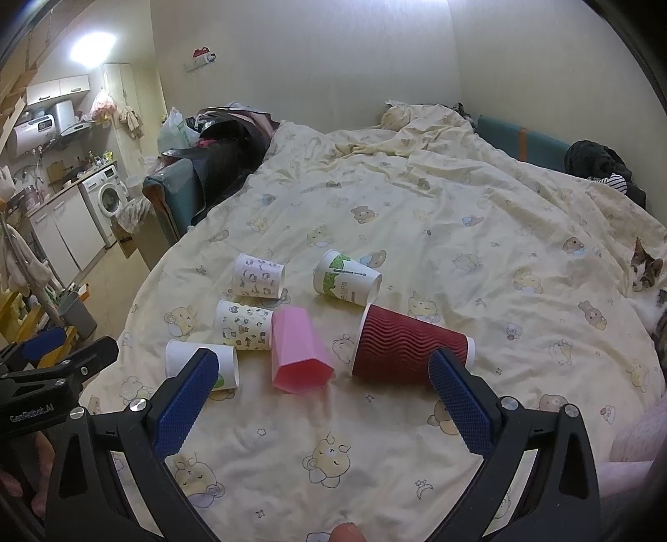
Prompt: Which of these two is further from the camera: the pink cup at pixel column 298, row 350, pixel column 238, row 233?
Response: pixel column 238, row 233

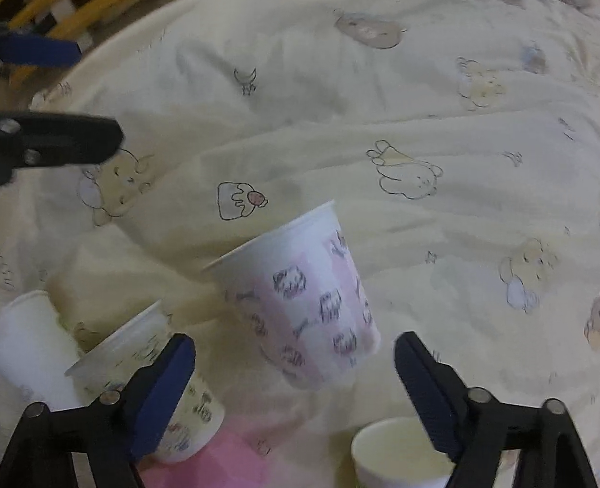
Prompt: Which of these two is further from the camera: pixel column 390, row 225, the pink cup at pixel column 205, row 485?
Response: pixel column 390, row 225

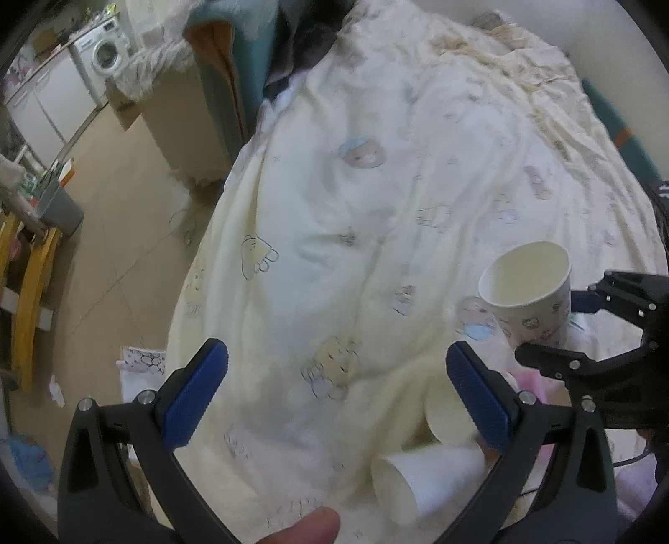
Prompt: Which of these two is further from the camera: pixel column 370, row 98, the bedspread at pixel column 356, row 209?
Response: pixel column 370, row 98

